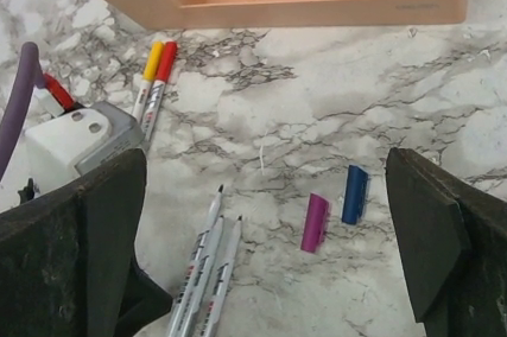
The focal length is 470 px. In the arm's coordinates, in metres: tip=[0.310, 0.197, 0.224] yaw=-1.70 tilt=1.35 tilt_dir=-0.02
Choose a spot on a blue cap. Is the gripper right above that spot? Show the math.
Blue cap: pixel (354, 199)
Going straight down, the gripper lands at: (403, 244)
Gap right in the picture ~ -0.029 m
Gap up in the picture ~ 0.031 m
Picture right, in the arm's axes = (cos(yaw), sin(yaw)) = (cos(-1.70), sin(-1.70)) = (-0.129, -0.992)
Picture up, in the arm's axes = (-sin(yaw), cos(yaw)) = (0.992, -0.129)
Move = gap right * picture right + gap up * picture up = -0.029 * (-0.129, -0.992) + 0.031 * (0.992, -0.129) = (0.034, 0.025) m
Target = tip + move = (0.310, 0.197) + (0.034, 0.025) = (0.344, 0.222) m
Distance to move = sqrt(0.034**2 + 0.025**2) = 0.042 m
Lined up (within 0.02 m)? 0.042 >= 0.02, so no
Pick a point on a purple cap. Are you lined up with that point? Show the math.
Purple cap: pixel (317, 211)
Going straight down, the gripper lands at: (403, 244)
Gap right in the picture ~ -0.058 m
Gap up in the picture ~ 0.026 m
Picture right, in the arm's axes = (cos(yaw), sin(yaw)) = (cos(-1.70), sin(-1.70)) = (-0.129, -0.992)
Picture up, in the arm's axes = (-sin(yaw), cos(yaw)) = (0.992, -0.129)
Move = gap right * picture right + gap up * picture up = -0.058 * (-0.129, -0.992) + 0.026 * (0.992, -0.129) = (0.033, 0.054) m
Target = tip + move = (0.310, 0.197) + (0.033, 0.054) = (0.343, 0.251) m
Distance to move = sqrt(0.033**2 + 0.054**2) = 0.063 m
Lined up (within 0.02 m)? 0.063 >= 0.02, so no
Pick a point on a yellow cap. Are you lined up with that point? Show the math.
Yellow cap: pixel (154, 57)
Going straight down, the gripper lands at: (403, 244)
Gap right in the picture ~ -0.221 m
Gap up in the picture ~ 0.192 m
Picture right, in the arm's axes = (cos(yaw), sin(yaw)) = (cos(-1.70), sin(-1.70)) = (-0.129, -0.992)
Picture up, in the arm's axes = (-sin(yaw), cos(yaw)) = (0.992, -0.129)
Move = gap right * picture right + gap up * picture up = -0.221 * (-0.129, -0.992) + 0.192 * (0.992, -0.129) = (0.219, 0.194) m
Target = tip + move = (0.310, 0.197) + (0.219, 0.194) = (0.529, 0.391) m
Distance to move = sqrt(0.219**2 + 0.194**2) = 0.293 m
Lined up (within 0.02 m)? 0.293 >= 0.02, so no
